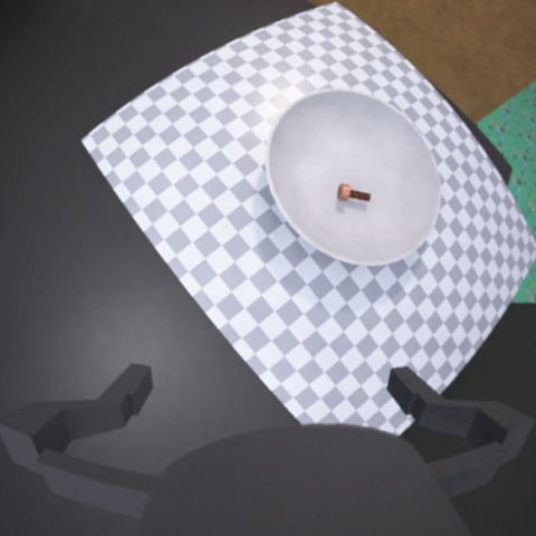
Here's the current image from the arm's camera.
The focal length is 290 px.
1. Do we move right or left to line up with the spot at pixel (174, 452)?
Left
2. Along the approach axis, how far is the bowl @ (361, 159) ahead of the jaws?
About 17.4 cm
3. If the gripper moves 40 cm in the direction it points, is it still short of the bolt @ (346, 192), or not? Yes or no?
No
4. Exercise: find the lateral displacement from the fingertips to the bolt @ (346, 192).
Right by 7.3 cm
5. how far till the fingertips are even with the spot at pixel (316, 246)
About 12.0 cm
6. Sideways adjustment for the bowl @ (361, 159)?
Right by 9.6 cm
